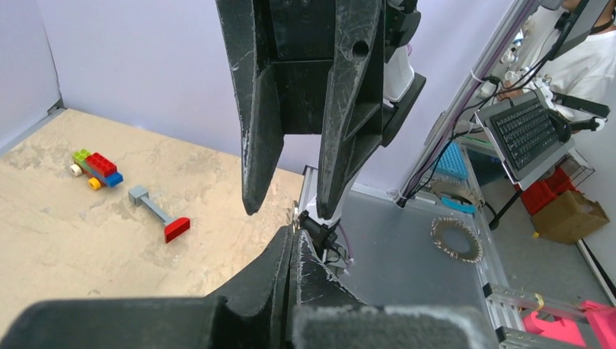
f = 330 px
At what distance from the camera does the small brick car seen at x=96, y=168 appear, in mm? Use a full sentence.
Along the camera's viewing axis, the small brick car seen at x=96, y=168 is 731 millimetres out.
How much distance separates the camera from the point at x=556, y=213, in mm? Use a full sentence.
The distance between the lens and the point at x=556, y=213 is 2365 millimetres.
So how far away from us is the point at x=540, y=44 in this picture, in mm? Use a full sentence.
Looking through the camera, the point at x=540, y=44 is about 1399 millimetres away.
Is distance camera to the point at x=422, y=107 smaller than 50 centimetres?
no
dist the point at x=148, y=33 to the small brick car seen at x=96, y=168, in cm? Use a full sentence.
The real-world distance between the point at x=148, y=33 and the small brick car seen at x=96, y=168 is approximately 34.5 centimetres.
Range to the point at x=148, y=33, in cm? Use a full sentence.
From the viewpoint of this photo, the point at x=148, y=33 is 79.8 centimetres away.
